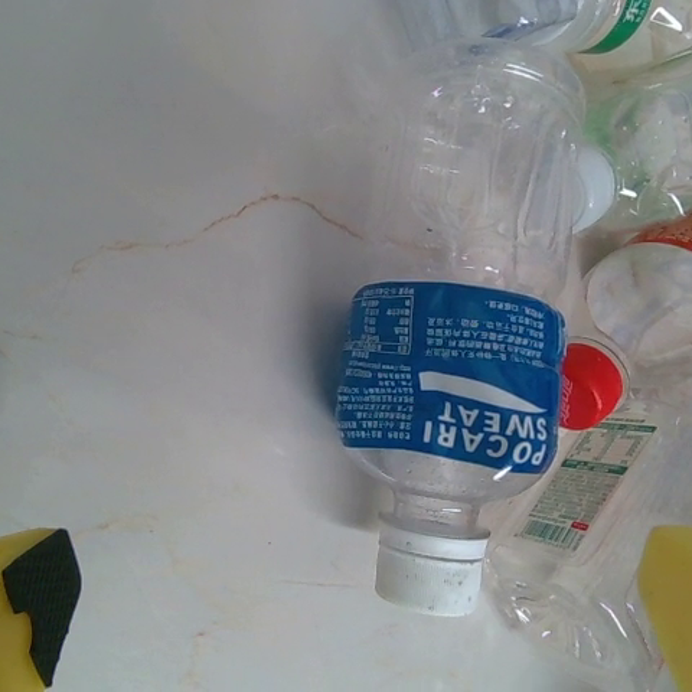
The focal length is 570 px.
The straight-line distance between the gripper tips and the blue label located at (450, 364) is 65 mm.
